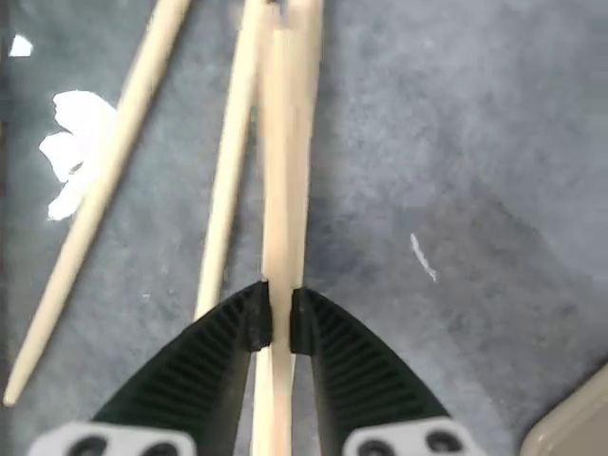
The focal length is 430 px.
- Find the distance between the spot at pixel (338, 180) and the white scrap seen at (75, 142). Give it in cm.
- The spot at pixel (338, 180) and the white scrap seen at (75, 142) sit about 7.5 cm from each other.
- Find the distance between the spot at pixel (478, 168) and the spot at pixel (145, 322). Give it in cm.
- The spot at pixel (478, 168) and the spot at pixel (145, 322) sit about 11.1 cm from each other.
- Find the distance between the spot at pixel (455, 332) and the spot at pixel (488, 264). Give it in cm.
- The spot at pixel (455, 332) and the spot at pixel (488, 264) sit about 2.5 cm from each other.
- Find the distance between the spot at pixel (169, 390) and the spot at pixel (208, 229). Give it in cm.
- The spot at pixel (169, 390) and the spot at pixel (208, 229) sit about 5.2 cm from each other.
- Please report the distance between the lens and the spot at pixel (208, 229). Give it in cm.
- The distance between the lens and the spot at pixel (208, 229) is 12.8 cm.
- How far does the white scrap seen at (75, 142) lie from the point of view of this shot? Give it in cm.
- In this image, the depth of the white scrap seen at (75, 142) is roughly 12.1 cm.
